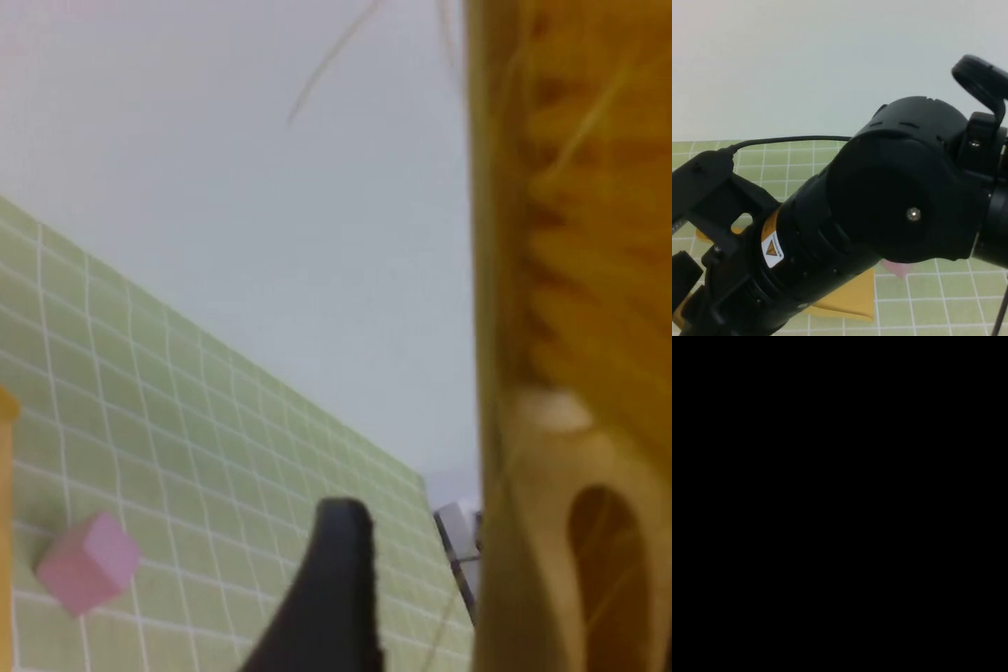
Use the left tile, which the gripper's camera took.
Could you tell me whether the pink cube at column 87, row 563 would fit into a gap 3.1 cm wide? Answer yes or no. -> no
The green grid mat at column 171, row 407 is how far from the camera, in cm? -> I'd estimate 66.2 cm.
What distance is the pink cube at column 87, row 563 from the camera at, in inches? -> About 17.3 in from the camera.
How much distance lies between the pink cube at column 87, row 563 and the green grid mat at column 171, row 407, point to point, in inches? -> I get 9.2 in.
